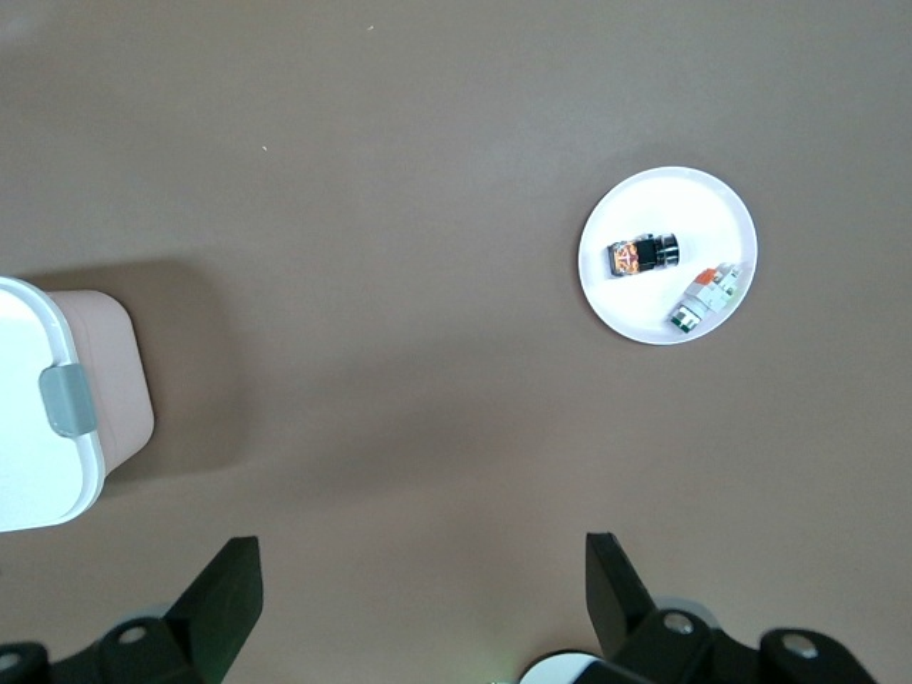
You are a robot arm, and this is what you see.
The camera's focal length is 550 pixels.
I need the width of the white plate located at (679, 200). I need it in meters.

0.187 meters

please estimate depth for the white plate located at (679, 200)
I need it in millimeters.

579 millimeters

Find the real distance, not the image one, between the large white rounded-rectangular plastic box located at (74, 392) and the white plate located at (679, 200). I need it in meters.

0.614 meters

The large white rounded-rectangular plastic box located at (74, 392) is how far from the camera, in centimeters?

48.8 centimeters

